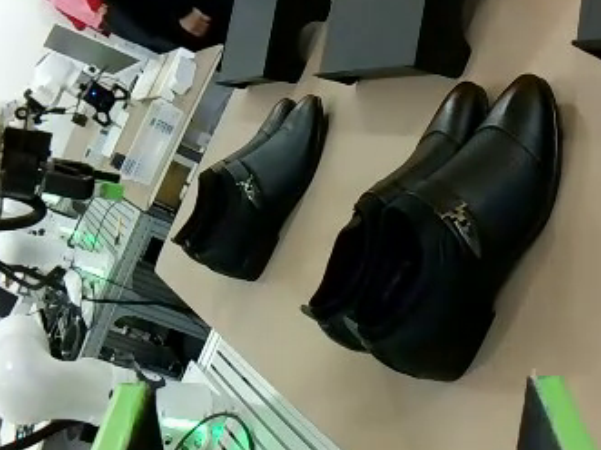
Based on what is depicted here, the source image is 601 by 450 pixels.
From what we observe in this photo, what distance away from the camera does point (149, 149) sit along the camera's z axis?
226.9 centimetres

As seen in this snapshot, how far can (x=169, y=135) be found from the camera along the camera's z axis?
2146 millimetres

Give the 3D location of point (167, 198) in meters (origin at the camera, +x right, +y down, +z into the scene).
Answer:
(-0.436, -0.086, 2.142)

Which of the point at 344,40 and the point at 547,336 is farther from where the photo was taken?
the point at 344,40

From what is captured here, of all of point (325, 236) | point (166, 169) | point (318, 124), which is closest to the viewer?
point (325, 236)

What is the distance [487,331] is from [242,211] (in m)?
0.414

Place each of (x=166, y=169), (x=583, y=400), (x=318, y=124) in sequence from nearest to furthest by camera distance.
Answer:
(x=583, y=400) → (x=318, y=124) → (x=166, y=169)

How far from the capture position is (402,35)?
2.174ft

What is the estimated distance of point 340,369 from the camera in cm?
65.2

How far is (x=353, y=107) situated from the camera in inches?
33.26

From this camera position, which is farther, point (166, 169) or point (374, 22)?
point (166, 169)

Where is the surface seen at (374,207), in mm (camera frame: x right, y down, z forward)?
(62, -14, 548)

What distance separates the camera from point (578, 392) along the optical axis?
41.6 centimetres

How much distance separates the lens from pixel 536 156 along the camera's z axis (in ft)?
1.633

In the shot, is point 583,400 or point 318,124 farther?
point 318,124

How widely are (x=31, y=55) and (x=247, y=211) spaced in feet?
14.535

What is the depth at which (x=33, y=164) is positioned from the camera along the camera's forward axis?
782 millimetres

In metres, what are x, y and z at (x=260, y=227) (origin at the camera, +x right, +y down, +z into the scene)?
(-0.051, 0.004, 0.848)

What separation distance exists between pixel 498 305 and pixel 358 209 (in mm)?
145

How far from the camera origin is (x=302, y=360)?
717mm

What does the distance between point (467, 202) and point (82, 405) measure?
0.775m

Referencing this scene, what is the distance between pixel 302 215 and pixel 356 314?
1.172ft

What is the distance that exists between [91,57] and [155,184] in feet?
2.598
